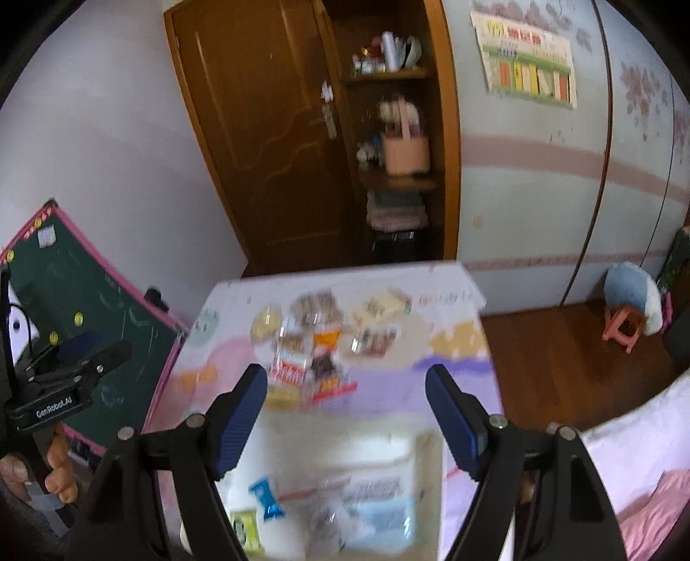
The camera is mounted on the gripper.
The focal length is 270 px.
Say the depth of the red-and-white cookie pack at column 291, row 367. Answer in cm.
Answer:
42.5cm.
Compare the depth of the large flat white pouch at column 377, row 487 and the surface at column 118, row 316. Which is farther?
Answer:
The surface at column 118, row 316.
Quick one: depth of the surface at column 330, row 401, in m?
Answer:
0.403m.
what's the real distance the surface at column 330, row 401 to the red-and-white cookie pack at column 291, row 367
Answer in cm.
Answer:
8.6cm.
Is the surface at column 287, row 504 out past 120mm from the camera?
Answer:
Yes.
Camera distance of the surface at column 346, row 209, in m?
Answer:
1.577m.
